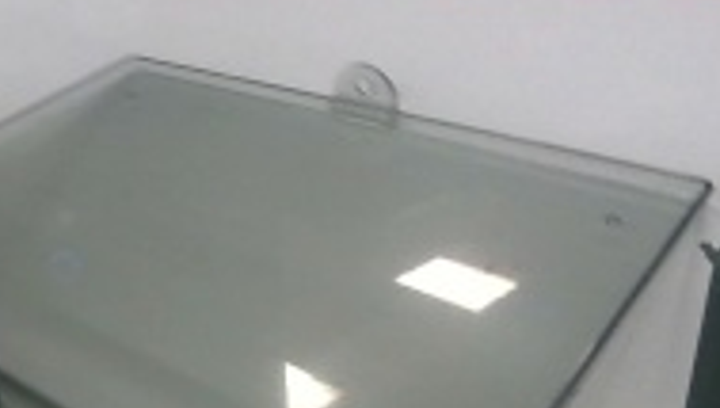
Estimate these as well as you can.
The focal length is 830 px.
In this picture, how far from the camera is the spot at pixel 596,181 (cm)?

20.0 centimeters

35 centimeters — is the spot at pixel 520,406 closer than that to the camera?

Yes

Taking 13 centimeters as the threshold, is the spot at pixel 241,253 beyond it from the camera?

Yes

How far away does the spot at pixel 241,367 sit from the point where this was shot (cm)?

18.7 centimeters

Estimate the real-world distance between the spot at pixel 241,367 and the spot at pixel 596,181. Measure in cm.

9.3 centimeters

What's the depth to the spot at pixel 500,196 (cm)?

20.4 centimeters

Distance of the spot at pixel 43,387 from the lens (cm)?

19.6 centimeters

